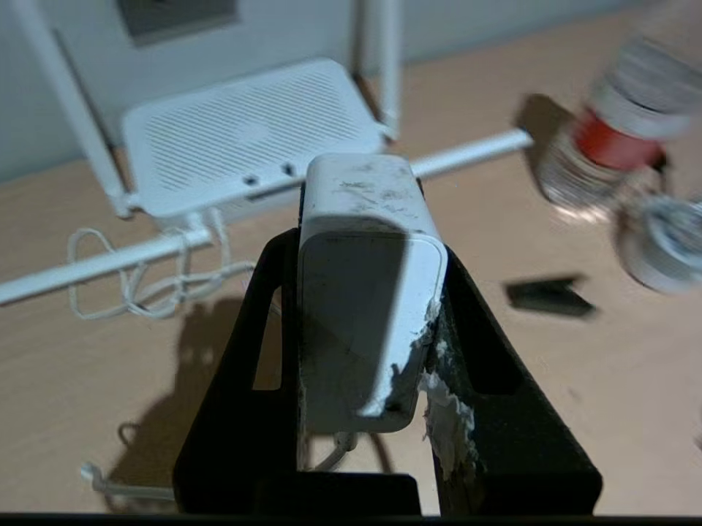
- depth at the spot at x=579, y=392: 36 centimeters.
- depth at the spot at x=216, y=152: 41 centimeters.
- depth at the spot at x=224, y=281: 40 centimeters.
